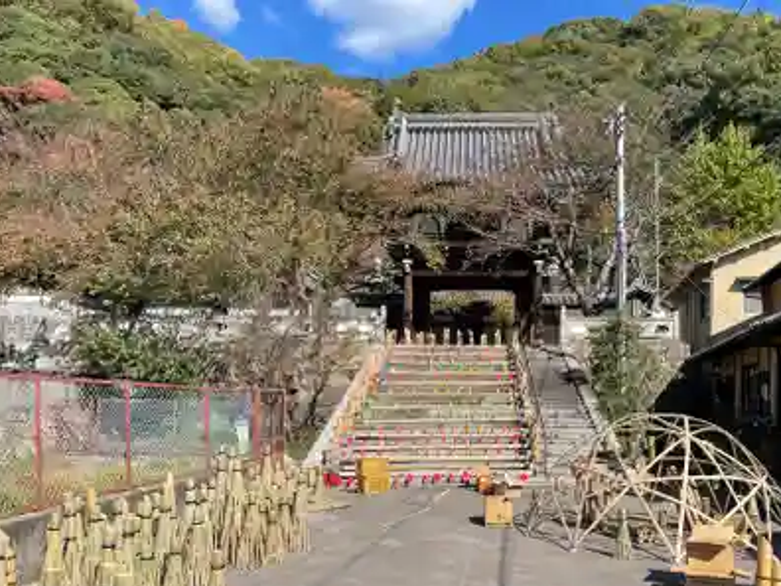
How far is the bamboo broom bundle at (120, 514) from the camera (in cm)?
689.5
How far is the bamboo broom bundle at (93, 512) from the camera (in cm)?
721.1
